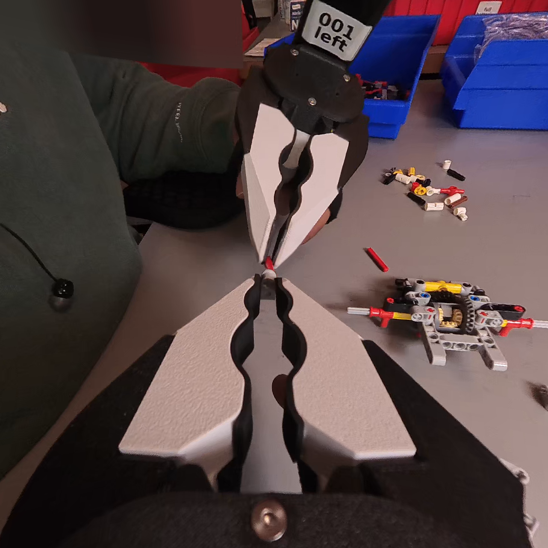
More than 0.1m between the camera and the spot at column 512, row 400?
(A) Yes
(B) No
A
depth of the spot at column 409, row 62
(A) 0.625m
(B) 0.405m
A
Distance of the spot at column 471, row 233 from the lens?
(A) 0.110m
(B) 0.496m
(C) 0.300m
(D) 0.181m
C
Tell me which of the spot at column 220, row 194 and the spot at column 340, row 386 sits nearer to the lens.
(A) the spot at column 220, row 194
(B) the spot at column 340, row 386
B
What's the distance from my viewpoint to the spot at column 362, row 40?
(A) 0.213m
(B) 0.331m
A
